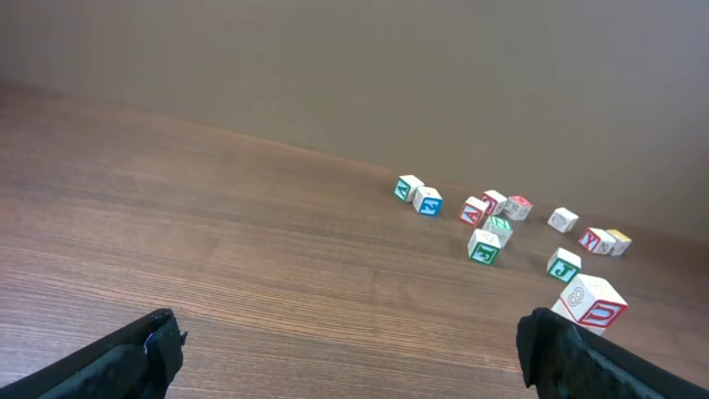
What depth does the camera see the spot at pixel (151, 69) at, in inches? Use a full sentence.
The range from the camera to the spot at pixel (151, 69) is 22 inches.
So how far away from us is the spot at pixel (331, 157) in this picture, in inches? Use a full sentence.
The spot at pixel (331, 157) appears at a camera distance of 24 inches.
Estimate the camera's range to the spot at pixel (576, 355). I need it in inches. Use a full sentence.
The spot at pixel (576, 355) lies at roughly 3 inches from the camera.
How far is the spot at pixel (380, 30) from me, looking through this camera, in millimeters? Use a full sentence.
From where the picture was taken, the spot at pixel (380, 30) is about 525 millimeters away.
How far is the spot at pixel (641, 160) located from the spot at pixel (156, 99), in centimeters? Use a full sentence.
The vector from the spot at pixel (641, 160) to the spot at pixel (156, 99) has a length of 84 centimeters.
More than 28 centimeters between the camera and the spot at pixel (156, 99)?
Yes.
